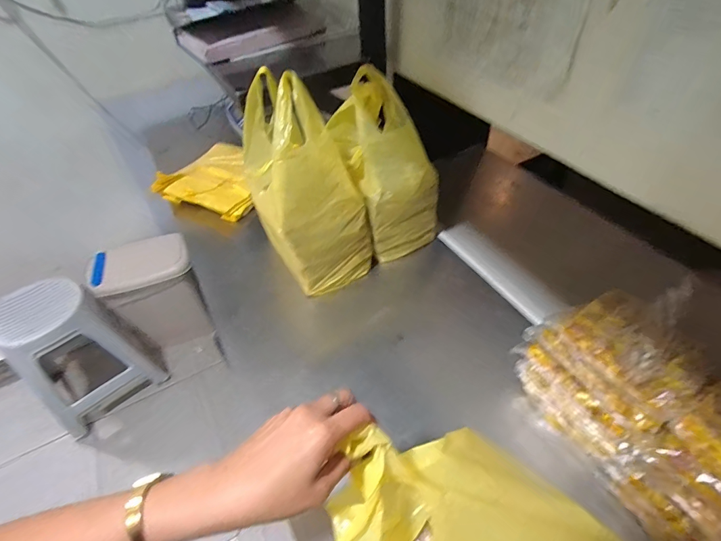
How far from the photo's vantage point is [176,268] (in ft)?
4.442

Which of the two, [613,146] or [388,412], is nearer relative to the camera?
[613,146]

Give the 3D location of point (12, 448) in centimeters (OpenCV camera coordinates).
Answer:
(-123.3, 63.1, 139.1)

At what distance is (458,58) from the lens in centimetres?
63.2

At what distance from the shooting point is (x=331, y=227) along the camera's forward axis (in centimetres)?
65.9

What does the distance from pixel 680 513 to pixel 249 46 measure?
0.949 meters

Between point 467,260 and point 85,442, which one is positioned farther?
point 85,442

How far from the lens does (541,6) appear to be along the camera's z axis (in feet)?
1.605

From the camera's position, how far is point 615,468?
0.462 m

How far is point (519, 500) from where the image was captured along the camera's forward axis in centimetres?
37.8

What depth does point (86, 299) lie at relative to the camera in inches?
51.71

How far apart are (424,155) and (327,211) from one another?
0.629 feet

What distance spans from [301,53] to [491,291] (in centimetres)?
62.8

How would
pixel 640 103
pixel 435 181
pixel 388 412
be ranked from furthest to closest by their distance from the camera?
1. pixel 435 181
2. pixel 388 412
3. pixel 640 103

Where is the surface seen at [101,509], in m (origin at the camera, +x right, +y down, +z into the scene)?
(-0.178, 0.165, 0.270)

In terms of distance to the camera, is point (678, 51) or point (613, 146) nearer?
point (678, 51)

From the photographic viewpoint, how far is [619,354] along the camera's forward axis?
43.9 cm

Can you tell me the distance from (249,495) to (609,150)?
524 millimetres

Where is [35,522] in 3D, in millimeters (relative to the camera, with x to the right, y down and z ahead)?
(-227, 176, 275)

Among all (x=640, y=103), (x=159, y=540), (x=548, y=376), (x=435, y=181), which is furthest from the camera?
(x=435, y=181)

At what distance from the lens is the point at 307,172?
60.3cm

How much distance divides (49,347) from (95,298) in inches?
7.58

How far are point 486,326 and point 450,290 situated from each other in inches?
3.71
